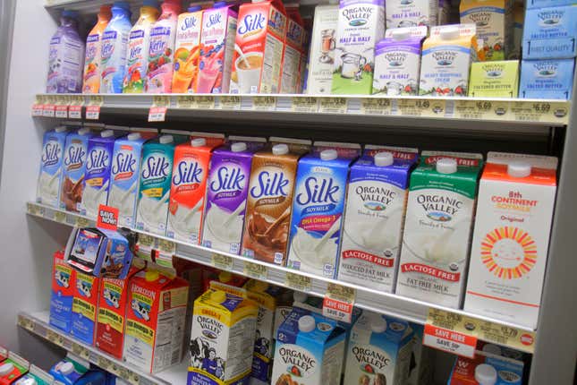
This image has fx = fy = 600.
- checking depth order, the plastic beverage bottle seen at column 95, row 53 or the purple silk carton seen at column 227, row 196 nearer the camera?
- the purple silk carton
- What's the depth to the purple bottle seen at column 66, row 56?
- around 1.55 m
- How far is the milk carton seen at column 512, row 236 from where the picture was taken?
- around 0.92 m
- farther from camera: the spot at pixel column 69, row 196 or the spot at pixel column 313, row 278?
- the spot at pixel column 69, row 196
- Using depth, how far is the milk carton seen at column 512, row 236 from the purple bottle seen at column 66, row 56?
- around 1.18 m
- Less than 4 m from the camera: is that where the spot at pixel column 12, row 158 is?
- yep
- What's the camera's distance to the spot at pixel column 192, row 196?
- around 1.24 m
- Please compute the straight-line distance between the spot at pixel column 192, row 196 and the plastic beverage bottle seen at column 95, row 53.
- around 0.49 m
